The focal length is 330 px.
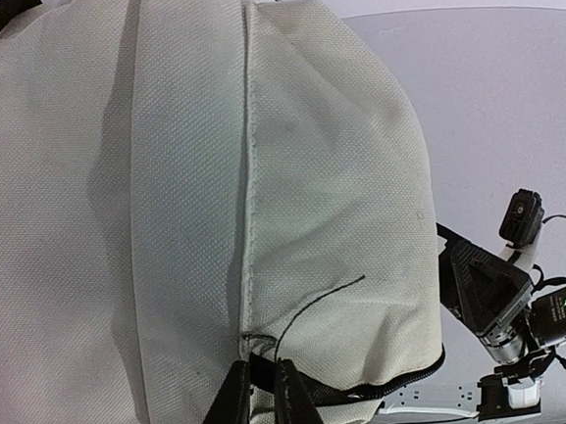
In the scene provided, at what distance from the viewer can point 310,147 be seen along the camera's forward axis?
0.098 m

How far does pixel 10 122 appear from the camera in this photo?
7.9cm

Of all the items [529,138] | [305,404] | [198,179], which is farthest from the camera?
[529,138]

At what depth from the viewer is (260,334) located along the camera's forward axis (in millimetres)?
96

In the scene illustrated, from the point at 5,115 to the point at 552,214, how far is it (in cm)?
84.5

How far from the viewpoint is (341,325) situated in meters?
0.105

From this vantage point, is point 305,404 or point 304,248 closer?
point 305,404

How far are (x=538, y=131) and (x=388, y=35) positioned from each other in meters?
0.395

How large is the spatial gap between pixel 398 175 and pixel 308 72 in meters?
0.044

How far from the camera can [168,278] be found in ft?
0.296

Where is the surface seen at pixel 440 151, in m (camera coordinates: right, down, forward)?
(0.339, -0.127, 0.654)

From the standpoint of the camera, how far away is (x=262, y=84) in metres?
0.096

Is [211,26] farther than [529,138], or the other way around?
[529,138]

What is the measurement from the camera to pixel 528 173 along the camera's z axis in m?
0.587

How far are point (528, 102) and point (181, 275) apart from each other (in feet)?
2.548

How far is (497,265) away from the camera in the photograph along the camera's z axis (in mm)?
232

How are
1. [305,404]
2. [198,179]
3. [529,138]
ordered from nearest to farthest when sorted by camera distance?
[305,404] < [198,179] < [529,138]

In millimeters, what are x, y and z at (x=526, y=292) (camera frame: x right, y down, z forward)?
(208, 70, 228)

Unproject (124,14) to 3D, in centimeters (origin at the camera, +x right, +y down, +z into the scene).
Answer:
(-4.9, -6.2, 8.3)

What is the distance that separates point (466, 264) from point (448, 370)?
0.603 m

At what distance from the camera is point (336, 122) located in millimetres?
100

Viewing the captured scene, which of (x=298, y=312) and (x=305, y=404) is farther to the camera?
(x=298, y=312)

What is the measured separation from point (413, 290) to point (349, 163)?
0.169 ft
